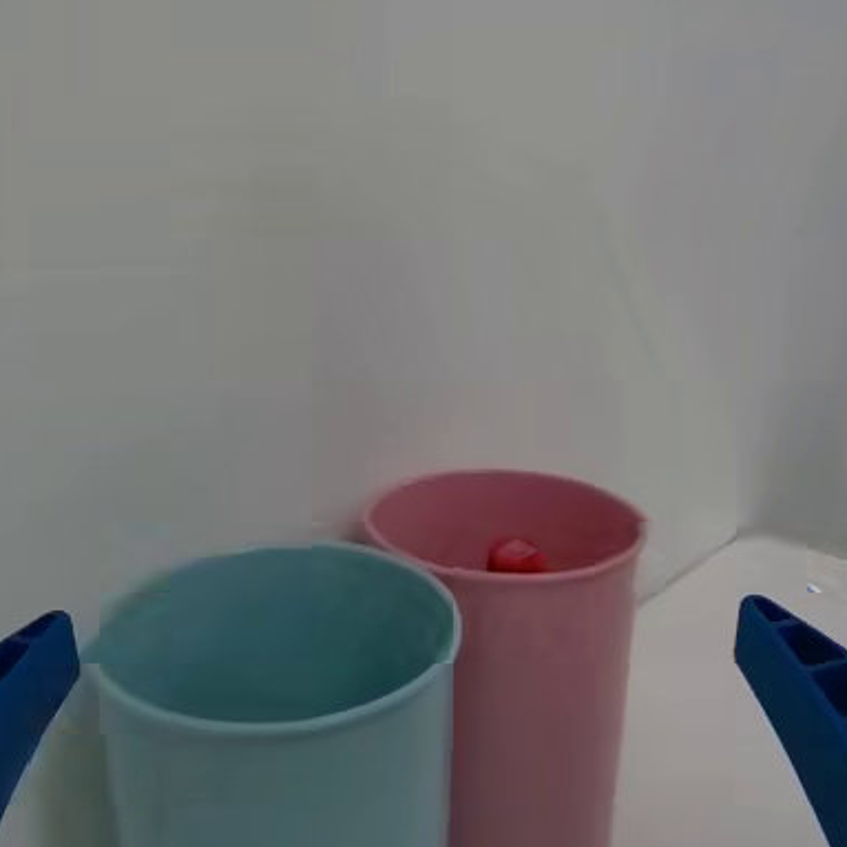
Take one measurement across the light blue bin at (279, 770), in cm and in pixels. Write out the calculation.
Real size ≈ 14.1 cm
Edge pixels: (118, 816), (445, 816)
Size in the image = 445 - 118 = 327 px
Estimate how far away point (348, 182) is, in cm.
48.9
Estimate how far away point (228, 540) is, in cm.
47.4
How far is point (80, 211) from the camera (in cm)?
38.3
